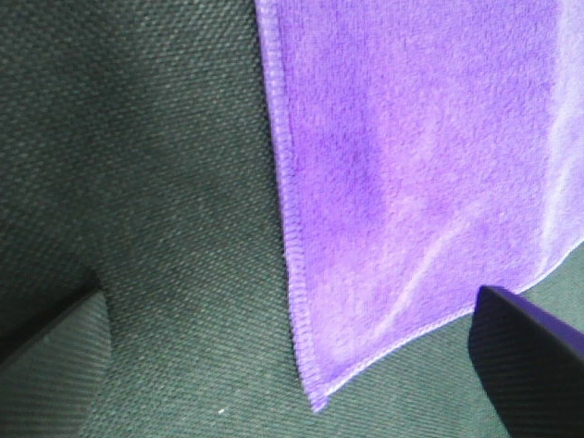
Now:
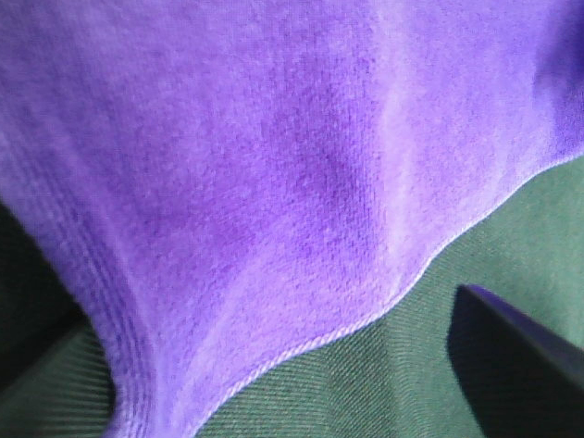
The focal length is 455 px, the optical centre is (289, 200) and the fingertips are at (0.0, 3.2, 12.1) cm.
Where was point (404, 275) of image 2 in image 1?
[550, 259]
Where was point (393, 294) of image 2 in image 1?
[540, 273]
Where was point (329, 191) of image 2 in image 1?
[509, 183]
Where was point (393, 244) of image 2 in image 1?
[546, 231]
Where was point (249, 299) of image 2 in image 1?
[439, 261]
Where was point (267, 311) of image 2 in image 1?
[451, 273]
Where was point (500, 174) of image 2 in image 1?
out of view
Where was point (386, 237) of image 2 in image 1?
[542, 223]
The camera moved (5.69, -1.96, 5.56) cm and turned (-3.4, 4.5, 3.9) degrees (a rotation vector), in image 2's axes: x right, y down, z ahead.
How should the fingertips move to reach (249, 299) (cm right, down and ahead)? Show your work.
Match in image 1: (439, 261)
Lens distortion: small
Without the rotation = (439, 261) rotated by (3.4, -4.5, -3.9) degrees = (402, 224)
Shift in x = 402 - 249 = 153 px
Pixels from centre = 402 - 289 = 113 px
Depth = (focal length * move right - pixels from centre * move ahead) / shift = (455 * 5.69 - 113 * 5.56) / 153 = (2588.95 - 628.28) / 153 = 1960.67 / 153 = 12.8 cm
Right of the camera = (x - centre x) * depth / focal length = (249 - 289) * 12.8 / 455 = -1.1 cm
Down from the camera = (y - centre y) * depth / focal length = (299 - 200) * 12.8 / 455 = 2.8 cm
Offset = (right, down, depth) - fingertips = (-1.1, 2.8, 12.8) - (0.0, 3.2, 12.1) = (-1.1, -0.4, 0.7) cm
Between the fingers? maybe
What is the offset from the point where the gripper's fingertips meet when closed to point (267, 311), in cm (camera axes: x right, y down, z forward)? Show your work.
Match in image 1: (451, 273)
Lens distortion: small
Without the rotation = (451, 273) rotated by (3.4, -4.5, -3.9) degrees = (414, 234)
Shift in x = 414 - 267 = 147 px
Pixels from centre = 414 - 289 = 125 px
Depth = (focal length * move right - pixels from centre * move ahead) / shift = (455 * 5.69 - 125 * 5.56) / 147 = (2588.95 - 695) / 147 = 1893.95 / 147 = 12.9 cm
Right of the camera = (x - centre x) * depth / focal length = (267 - 289) * 12.9 / 455 = -0.6 cm
Down from the camera = (y - centre y) * depth / focal length = (311 - 200) * 12.9 / 455 = 3.1 cm
Offset = (right, down, depth) - fingertips = (-0.6, 3.1, 12.9) - (0.0, 3.2, 12.1) = (-0.6, -0.1, 0.8) cm
Between the fingers? maybe
